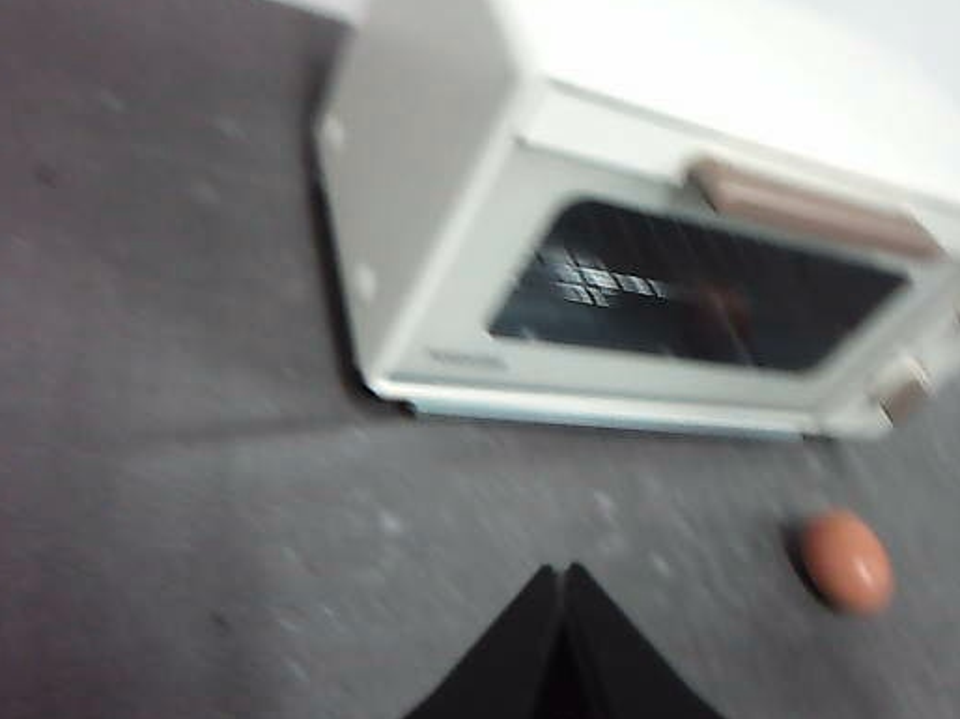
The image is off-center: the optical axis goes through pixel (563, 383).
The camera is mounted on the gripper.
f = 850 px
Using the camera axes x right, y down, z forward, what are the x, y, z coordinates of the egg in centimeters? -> (15.8, 10.0, 47.8)
